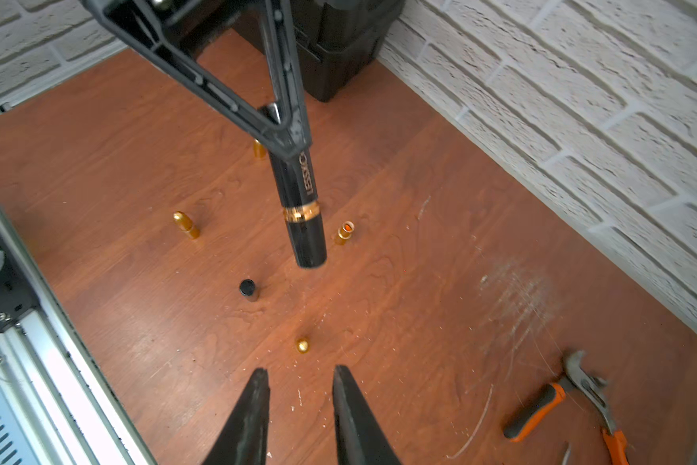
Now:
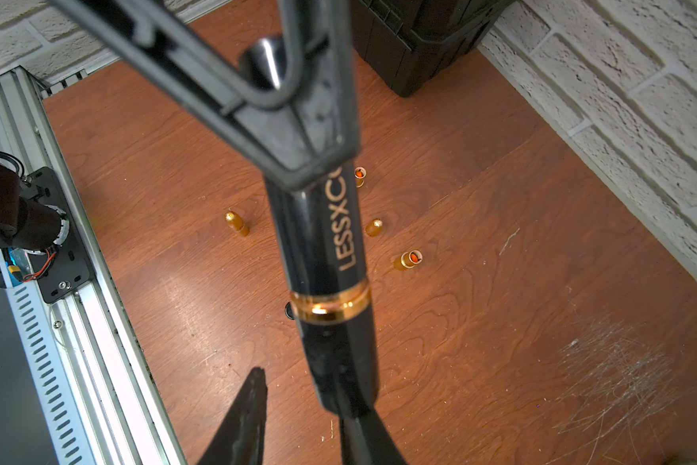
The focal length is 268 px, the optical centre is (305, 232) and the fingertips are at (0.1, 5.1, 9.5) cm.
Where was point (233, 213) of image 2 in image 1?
[182, 214]
